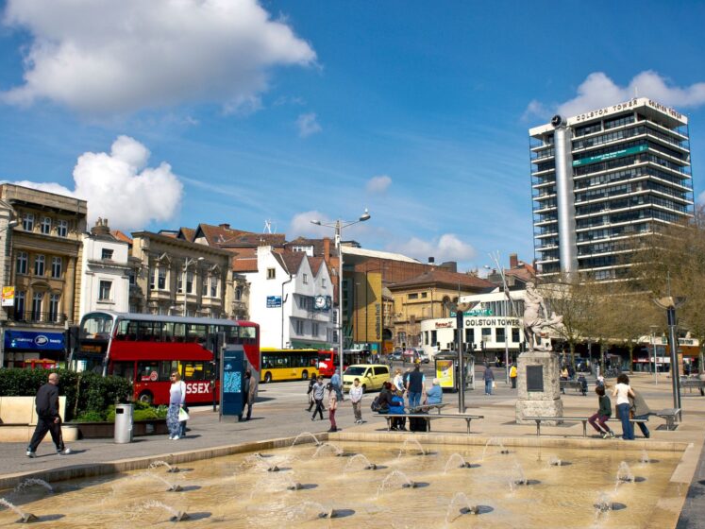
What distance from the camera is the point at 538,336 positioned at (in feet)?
68.6

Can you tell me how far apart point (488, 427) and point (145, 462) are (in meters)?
10.4

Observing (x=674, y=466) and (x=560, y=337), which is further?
(x=560, y=337)

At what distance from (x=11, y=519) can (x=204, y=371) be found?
24.1 m

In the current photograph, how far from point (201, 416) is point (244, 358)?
5040 mm

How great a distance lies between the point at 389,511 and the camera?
9549mm

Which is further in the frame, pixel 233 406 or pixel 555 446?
pixel 233 406

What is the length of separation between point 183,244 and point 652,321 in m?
40.1

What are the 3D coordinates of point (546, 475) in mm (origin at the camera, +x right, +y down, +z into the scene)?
(3405, 3697, 12509)

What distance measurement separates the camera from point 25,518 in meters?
8.94

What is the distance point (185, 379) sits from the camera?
3227 centimetres

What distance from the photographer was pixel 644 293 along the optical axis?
6228 cm

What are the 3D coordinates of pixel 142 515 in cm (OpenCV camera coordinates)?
(-277, 331, 933)

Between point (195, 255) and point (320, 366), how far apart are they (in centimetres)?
1741

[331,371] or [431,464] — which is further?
[331,371]

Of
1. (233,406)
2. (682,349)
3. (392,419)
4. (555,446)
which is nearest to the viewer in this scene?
(555,446)

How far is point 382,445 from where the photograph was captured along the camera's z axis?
17313mm

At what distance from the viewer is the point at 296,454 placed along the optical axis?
15605 millimetres

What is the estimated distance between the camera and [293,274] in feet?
254

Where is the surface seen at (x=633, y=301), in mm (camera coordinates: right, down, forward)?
(23317, 3095, 59337)

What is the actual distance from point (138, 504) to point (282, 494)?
2.12m

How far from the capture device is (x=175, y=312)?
62.4m

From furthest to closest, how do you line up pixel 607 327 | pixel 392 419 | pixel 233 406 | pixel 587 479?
pixel 607 327 > pixel 233 406 > pixel 392 419 > pixel 587 479
